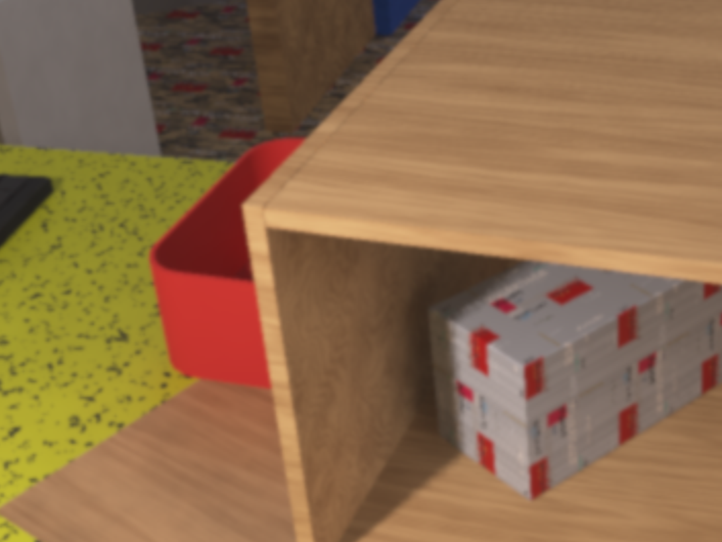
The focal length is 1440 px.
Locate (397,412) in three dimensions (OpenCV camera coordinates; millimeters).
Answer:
(18, 67, 688)

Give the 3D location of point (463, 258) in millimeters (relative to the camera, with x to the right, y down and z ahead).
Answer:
(53, -6, 749)

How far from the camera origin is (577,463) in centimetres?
65.6

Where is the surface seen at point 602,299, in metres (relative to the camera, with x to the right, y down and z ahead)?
(0.109, 0.013, 0.646)

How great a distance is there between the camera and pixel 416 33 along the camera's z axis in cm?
66.0

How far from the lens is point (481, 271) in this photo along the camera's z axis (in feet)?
2.560

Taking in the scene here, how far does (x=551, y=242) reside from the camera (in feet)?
1.610

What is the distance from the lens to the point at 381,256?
64.4 centimetres

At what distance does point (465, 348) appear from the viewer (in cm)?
64.2

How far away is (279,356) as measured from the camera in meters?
0.566

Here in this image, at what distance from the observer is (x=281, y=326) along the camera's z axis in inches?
22.00

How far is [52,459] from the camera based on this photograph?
0.727 metres
